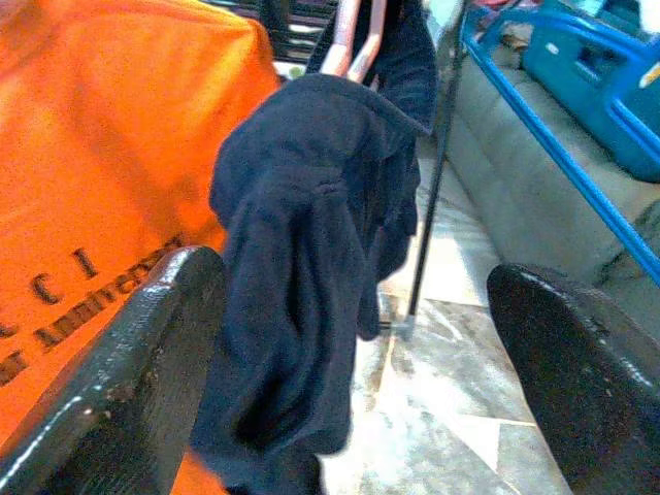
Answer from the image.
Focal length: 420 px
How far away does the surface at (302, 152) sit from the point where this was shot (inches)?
It's roughly 6.8in from the lens.
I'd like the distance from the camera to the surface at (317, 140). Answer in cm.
Its depth is about 17.5cm.
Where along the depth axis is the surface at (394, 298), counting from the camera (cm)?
Roughly 101.9cm.
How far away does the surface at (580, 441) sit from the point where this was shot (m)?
Close to 0.069m.
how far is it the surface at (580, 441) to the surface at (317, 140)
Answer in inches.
About 5.5in, straight-line.
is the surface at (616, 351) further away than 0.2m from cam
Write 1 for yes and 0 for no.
0
